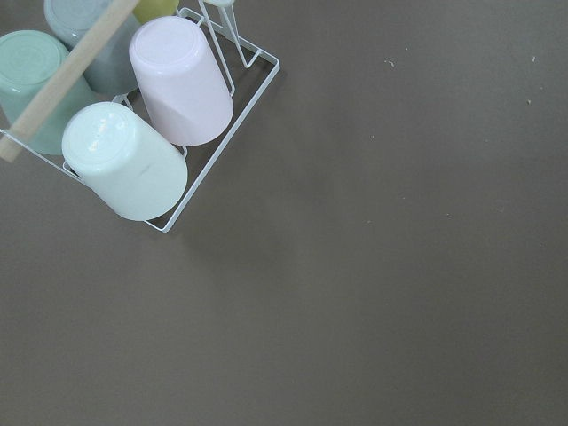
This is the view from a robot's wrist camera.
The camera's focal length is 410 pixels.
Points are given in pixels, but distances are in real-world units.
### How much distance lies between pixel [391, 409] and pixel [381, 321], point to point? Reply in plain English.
8.3 cm or so.

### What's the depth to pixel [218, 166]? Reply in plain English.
44.9 cm, roughly.

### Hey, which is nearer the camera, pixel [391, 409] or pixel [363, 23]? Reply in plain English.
I'd say pixel [391, 409].

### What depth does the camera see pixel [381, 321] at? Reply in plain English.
Somewhere near 41.6 cm.

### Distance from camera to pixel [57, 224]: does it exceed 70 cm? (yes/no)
no

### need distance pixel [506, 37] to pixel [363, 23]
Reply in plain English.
That's roughly 16.7 cm.

